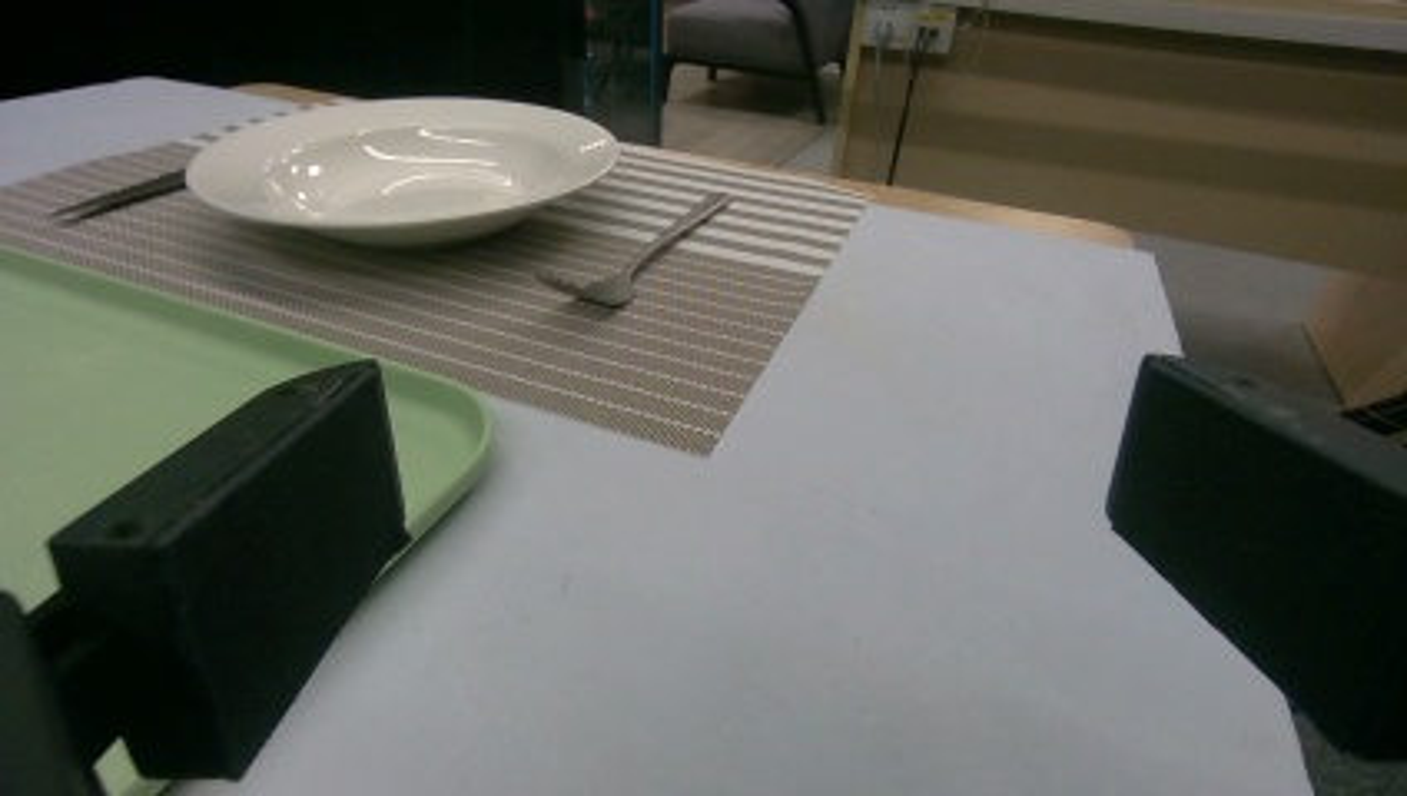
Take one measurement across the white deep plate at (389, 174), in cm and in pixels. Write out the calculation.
Actual span ≈ 19.7 cm
Opposite edges: (187, 172), (602, 172)
Span in pixels = 602 - 187 = 415 px
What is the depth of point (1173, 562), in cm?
8.5
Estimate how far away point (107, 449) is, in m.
0.228
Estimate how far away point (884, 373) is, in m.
0.290
